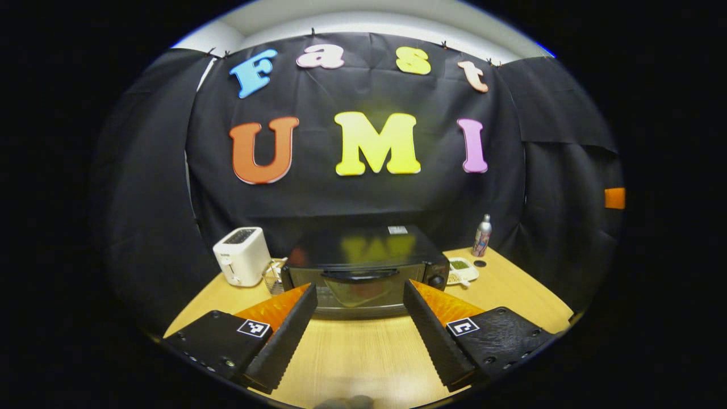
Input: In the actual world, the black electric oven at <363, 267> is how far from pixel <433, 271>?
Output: It's about 12.9 centimetres.
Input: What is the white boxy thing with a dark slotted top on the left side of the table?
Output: It looks like a toaster.
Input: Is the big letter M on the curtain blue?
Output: No, the big letter M is yellow.
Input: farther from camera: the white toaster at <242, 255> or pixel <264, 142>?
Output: The more distant is pixel <264, 142>.
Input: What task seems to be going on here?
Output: A two-jawed gripper seems to be facing a countertop oven, perhaps about to open or use it, though it isn't holding anything yet.
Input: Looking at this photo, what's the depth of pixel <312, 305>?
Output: About 12.2 centimetres.
